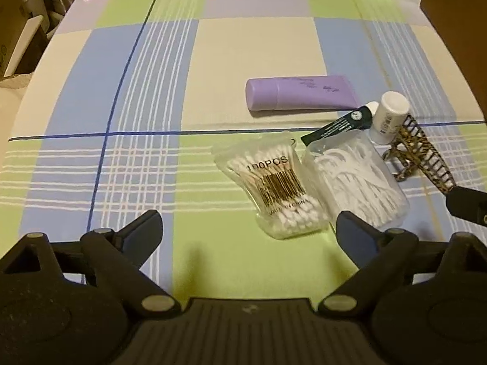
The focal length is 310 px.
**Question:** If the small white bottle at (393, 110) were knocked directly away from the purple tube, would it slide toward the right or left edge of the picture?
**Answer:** right

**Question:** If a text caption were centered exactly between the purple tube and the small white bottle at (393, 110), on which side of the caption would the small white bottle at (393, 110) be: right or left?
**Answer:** right

